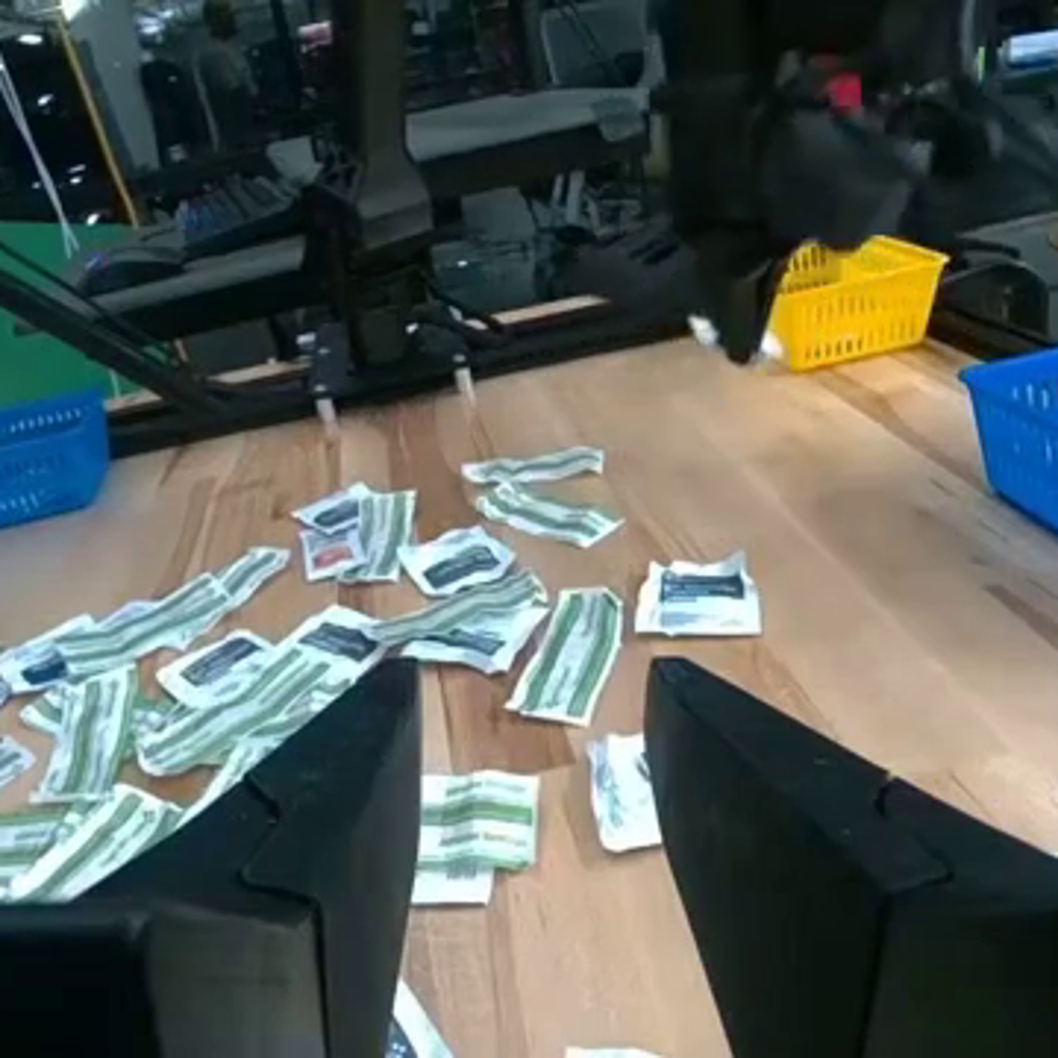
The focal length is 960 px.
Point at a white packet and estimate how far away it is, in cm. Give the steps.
Location: (695, 592)
Edges: (642, 593), (756, 593)
Apparent size = 756 - 642 = 114 px
Actual size ≈ 4.8 cm
Depth = focal length · actual size / apparent size = 960 · 4.8 / 114 = 40.4 cm
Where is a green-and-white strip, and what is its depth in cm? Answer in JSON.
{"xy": [565, 677], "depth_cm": 37.7}
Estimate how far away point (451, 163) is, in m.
1.021
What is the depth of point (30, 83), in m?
3.352
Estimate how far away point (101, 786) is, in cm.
36.8
